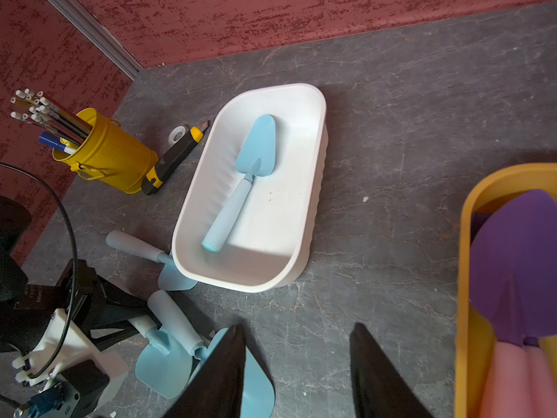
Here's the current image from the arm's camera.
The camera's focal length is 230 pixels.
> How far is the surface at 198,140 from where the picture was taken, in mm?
445
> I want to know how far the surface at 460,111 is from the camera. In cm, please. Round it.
27
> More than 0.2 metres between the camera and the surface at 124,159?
yes
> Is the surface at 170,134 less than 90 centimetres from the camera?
yes
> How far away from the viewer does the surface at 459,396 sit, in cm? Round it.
14
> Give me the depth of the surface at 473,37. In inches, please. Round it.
12
